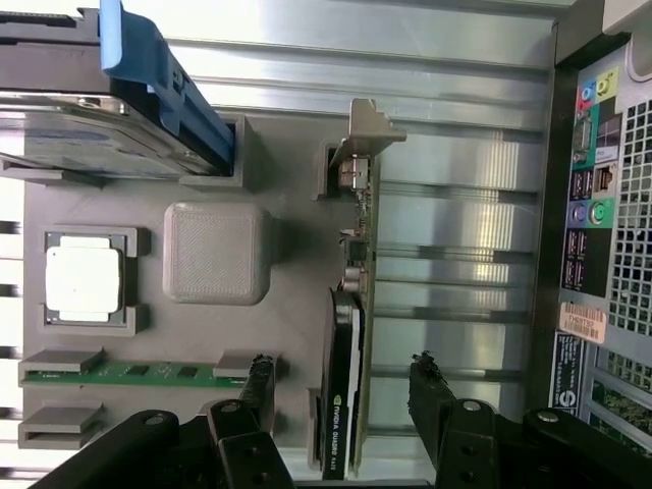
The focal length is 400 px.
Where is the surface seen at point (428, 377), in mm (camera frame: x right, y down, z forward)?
(34, 42, 132)

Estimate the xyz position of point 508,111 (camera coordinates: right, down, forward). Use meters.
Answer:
(0.118, -0.089, 0.257)

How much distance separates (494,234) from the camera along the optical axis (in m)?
0.261

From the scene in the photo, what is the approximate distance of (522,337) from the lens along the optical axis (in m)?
0.263

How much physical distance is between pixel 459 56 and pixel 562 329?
0.596 feet

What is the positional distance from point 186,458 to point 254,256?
0.170ft

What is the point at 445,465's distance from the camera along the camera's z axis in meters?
0.078

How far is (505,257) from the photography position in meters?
0.261

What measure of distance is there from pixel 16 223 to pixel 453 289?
28.3 centimetres

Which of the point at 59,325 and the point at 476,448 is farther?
the point at 59,325

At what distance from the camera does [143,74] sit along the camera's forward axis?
0.096 meters

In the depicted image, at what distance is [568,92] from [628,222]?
0.092 meters

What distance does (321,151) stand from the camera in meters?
0.212

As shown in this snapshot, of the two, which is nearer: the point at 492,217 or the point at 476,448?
the point at 476,448

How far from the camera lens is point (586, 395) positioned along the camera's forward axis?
0.808 ft

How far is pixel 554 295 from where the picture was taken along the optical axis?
24.6 cm

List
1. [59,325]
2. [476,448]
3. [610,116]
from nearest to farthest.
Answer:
[476,448] → [610,116] → [59,325]

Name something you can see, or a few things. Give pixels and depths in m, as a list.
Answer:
- gpu (346, 337): 0.177 m
